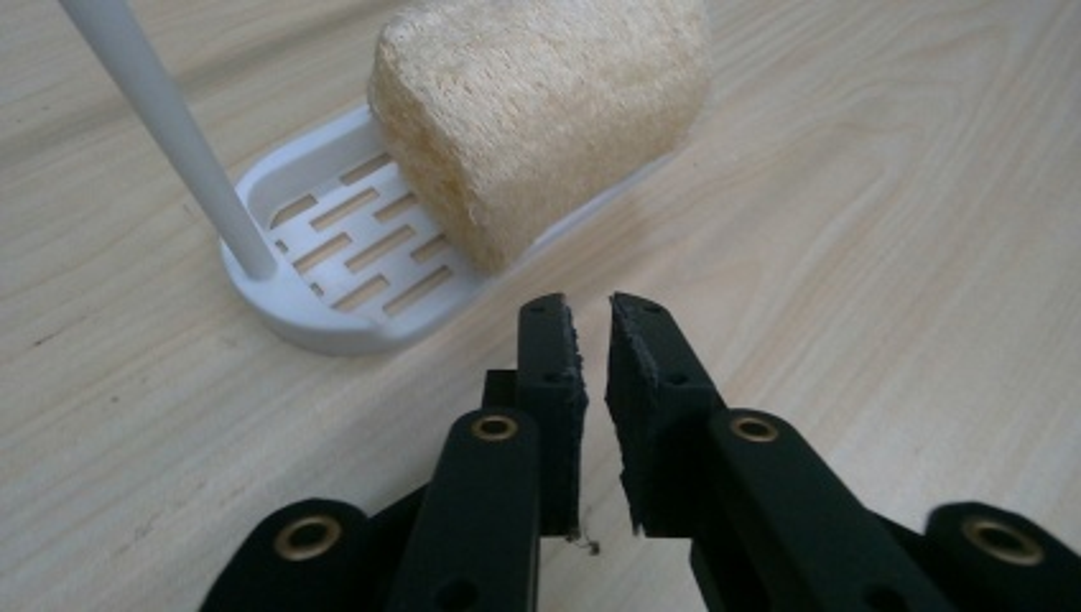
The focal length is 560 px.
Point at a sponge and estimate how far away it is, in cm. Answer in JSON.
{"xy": [534, 95], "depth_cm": 11.8}
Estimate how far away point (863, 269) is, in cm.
17.8
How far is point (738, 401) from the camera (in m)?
0.151
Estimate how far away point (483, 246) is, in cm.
13.0
